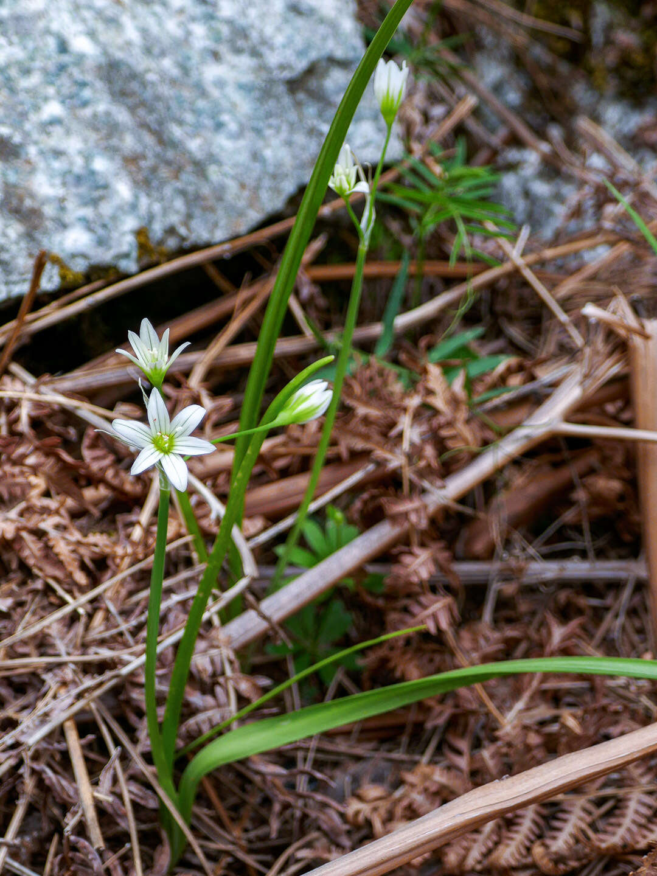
Give me the depth of the white flower cluster at pixel (x=179, y=430). Measure in centimetres. Answer: roughly 15.0 cm
Work out how far the wild garlic plant at pixel (x=346, y=189) is from the white flower cluster at pixel (x=179, y=430). Measure in centimetres. Answer: roughly 6.8 cm
The flower bud at pixel (x=390, y=87) — how wide is it in reality in centimetres? Answer: roughly 0.6 cm
The flower bud at pixel (x=390, y=87) from the green flower stem at pixel (x=337, y=378), distance in centimetres? Answer: roughly 6.2 cm
How long does the flower bud at pixel (x=390, y=87) measure from end to end in centimetres? Answer: roughly 1.3 cm
